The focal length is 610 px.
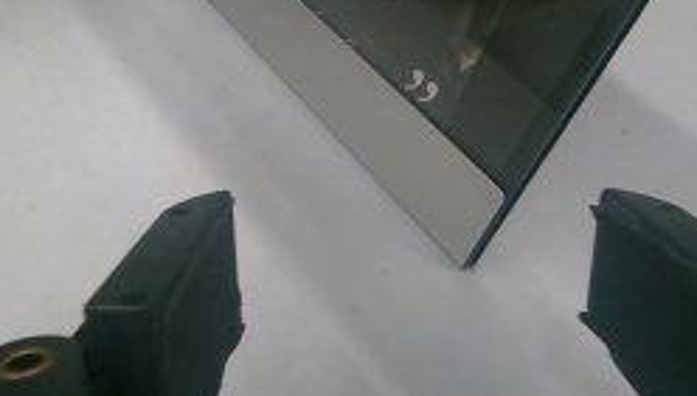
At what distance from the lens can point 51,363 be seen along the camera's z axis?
0.065m

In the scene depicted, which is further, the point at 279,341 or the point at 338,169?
the point at 338,169

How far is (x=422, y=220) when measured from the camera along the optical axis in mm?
171

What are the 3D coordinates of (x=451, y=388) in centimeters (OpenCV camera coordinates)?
(2.4, 4.5, 14.6)

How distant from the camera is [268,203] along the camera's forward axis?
0.565ft

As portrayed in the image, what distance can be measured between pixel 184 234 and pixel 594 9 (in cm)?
8.6

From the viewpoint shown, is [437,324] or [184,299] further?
[437,324]

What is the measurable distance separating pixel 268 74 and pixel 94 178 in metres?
0.065

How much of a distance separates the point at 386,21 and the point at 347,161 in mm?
46

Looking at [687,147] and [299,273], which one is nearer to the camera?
[299,273]

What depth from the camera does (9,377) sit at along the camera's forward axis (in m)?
0.063

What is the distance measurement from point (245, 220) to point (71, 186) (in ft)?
0.161

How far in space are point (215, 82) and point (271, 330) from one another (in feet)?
0.289

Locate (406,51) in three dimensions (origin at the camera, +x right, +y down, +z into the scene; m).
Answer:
(0.015, -0.037, 0.154)

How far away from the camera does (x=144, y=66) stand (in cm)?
20.0

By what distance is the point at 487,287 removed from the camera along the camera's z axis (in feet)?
0.536

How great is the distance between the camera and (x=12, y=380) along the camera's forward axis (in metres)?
0.062

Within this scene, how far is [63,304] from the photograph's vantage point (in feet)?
0.488

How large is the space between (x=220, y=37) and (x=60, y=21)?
0.054 meters

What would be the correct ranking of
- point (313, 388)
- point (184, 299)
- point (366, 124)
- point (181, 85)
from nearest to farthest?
point (184, 299) → point (313, 388) → point (366, 124) → point (181, 85)

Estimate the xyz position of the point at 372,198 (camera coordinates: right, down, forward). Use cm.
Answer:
(0.7, 0.0, 17.8)

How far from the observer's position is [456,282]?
163 mm

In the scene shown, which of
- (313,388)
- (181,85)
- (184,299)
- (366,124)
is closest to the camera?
(184,299)
